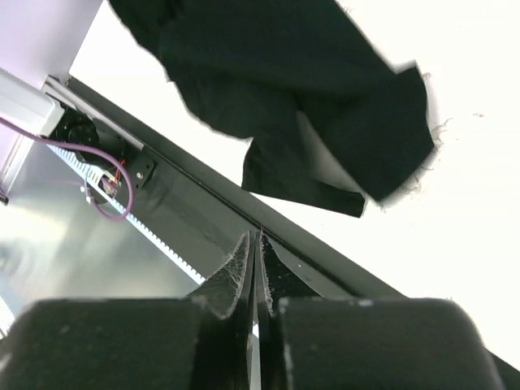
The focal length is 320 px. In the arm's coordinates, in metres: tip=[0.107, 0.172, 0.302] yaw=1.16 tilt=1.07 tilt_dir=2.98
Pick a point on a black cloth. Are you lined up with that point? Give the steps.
Black cloth: at (249, 64)
Where the gripper would land if lowered straight down: (350, 240)
Gap right in the picture ≈ -0.118 m
Gap up in the picture ≈ 0.248 m
Picture right, in the arm's axes = (cos(yaw), sin(yaw)) = (cos(1.16), sin(1.16)) = (0.399, 0.917)
Picture up, in the arm's axes = (-sin(yaw), cos(yaw)) = (-0.917, 0.399)
Move = gap right × picture right + gap up × picture up = -0.118 × (0.399, 0.917) + 0.248 × (-0.917, 0.399) = (-0.274, -0.009) m
Goal = tip + move = (0.107, 0.172) + (-0.274, -0.009) = (-0.167, 0.163) m
Distance to move = √((-0.274)² + (-0.009)²) = 0.274 m
Lined up (within 0.02 m)? 0.274 ≥ 0.02, so no
